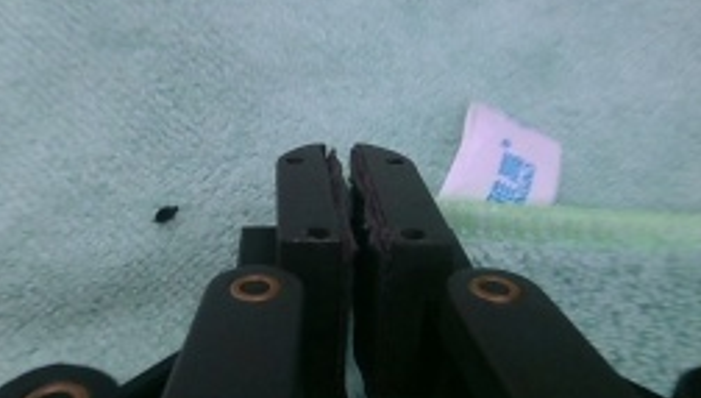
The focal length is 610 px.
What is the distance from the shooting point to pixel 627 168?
0.134m

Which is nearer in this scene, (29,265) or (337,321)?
(337,321)

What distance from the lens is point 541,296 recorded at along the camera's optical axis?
0.074m

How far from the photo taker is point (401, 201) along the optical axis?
8.9cm

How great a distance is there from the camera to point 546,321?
70 mm

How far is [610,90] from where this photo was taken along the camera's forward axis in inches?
5.54

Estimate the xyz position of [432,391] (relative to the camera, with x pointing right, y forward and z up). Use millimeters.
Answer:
(11, 83, -26)

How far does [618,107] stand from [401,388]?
0.293 feet

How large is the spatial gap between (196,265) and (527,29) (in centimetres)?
9.3

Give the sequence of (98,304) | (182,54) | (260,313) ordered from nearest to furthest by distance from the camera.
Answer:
(260,313)
(98,304)
(182,54)

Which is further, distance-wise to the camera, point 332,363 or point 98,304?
point 98,304

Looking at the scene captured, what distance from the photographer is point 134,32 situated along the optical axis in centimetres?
13.4

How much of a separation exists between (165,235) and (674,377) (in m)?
0.094

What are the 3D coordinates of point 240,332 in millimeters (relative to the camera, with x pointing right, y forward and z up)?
(-12, 66, -15)

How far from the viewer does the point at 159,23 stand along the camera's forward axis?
13.6 centimetres

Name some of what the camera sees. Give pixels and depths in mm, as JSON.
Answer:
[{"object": "white label", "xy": [504, 154], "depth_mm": 131}]

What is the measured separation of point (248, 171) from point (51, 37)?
5.6cm

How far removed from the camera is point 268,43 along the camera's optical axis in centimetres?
13.6
